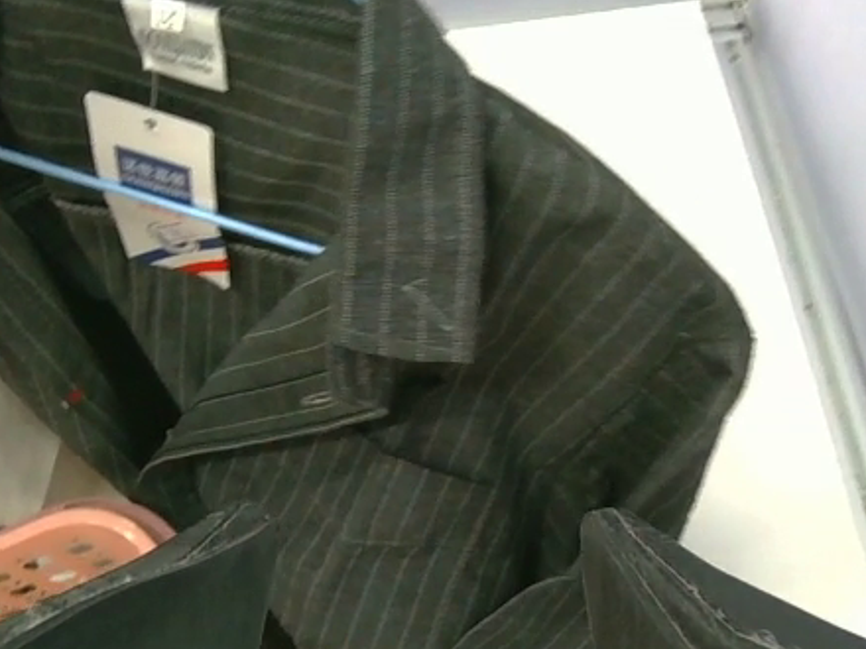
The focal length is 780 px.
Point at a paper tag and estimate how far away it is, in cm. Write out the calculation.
Location: (178, 36)
Edges: (166, 75), (182, 2)
Apparent span = sqrt((182 - 166)^2 + (75 - 2)^2) = 75 px
True span ≈ 2.6 cm
Depth = focal length * true span / apparent span = 780 * 2.6 / 75 = 27.0 cm
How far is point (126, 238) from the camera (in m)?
0.326
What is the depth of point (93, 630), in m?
0.083
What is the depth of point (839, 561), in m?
0.501
